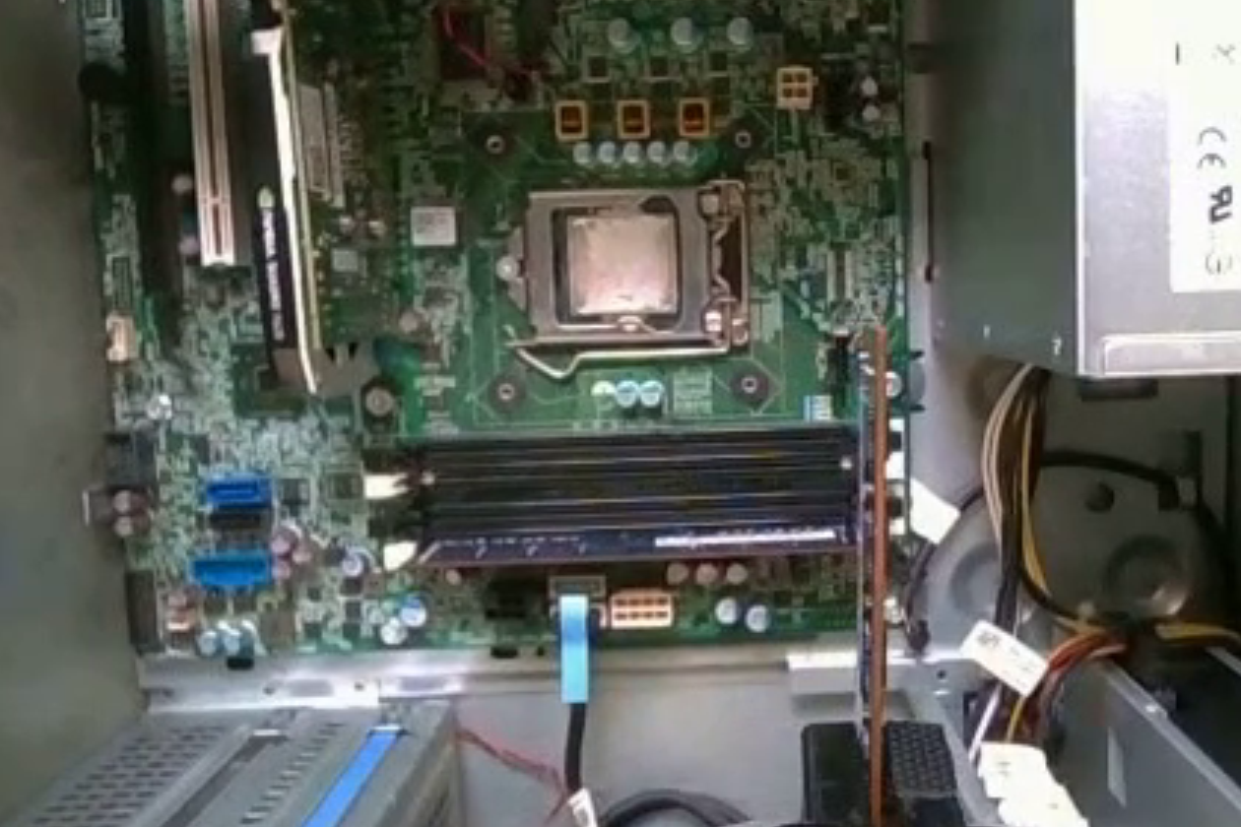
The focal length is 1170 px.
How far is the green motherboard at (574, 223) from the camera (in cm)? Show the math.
Physical span: about 24.3 cm
Edge pixels: (97, 235), (901, 216)
Span in the image = sqrt((901 - 97)^2 + (235 - 216)^2) = 804 px
Distance from the camera = focal length * physical span / span in the image = 1170 * 24.3 / 804 = 35.4 cm
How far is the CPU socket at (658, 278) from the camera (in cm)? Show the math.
Physical span: about 7.3 cm
Edge pixels: (507, 289), (746, 273)
Span in the image = sqrt((746 - 507)^2 + (289 - 273)^2) = 240 px
Distance from the camera = focal length * physical span / span in the image = 1170 * 7.3 / 240 = 35.6 cm
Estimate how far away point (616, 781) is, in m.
0.39
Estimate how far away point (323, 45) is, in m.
0.30
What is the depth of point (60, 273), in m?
0.33
